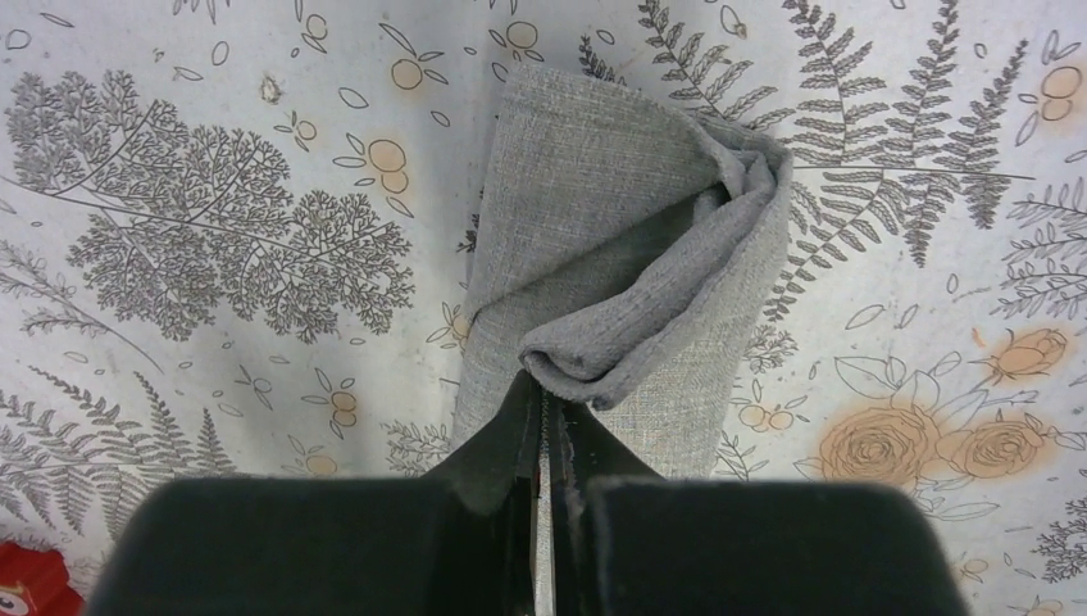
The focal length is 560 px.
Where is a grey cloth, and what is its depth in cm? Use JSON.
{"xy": [632, 243], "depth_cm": 16.4}
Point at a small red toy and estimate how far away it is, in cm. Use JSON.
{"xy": [35, 570], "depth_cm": 26.0}
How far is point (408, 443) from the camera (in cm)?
21.6
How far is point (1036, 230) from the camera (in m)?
0.159
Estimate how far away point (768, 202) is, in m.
0.142
